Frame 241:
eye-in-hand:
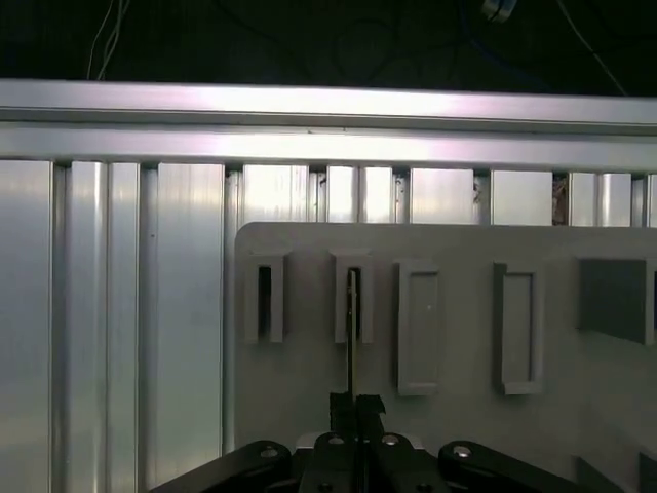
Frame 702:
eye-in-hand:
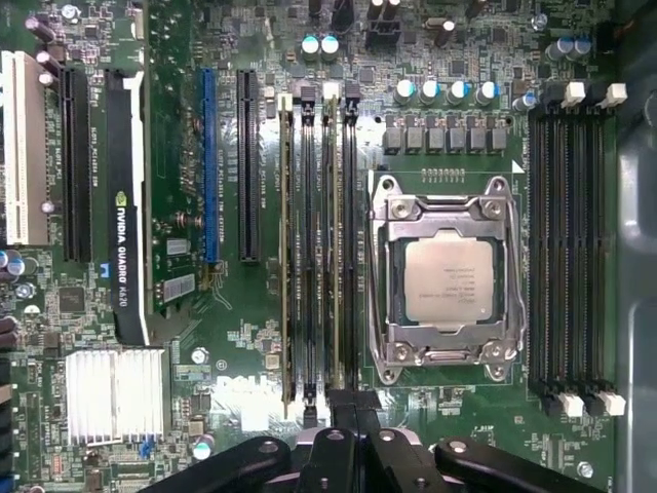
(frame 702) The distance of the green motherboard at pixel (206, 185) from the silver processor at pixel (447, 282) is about 12.2 centimetres.
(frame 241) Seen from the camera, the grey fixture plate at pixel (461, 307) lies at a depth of 18.8 centimetres.
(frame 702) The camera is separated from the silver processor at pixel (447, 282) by 19.6 centimetres.
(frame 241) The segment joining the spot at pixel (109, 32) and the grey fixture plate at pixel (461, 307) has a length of 116.3 centimetres.
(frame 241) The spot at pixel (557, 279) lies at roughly 19.0 centimetres from the camera.
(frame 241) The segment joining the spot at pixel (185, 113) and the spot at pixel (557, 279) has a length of 19.2 centimetres.
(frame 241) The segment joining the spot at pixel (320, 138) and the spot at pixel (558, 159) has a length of 11.8 centimetres.
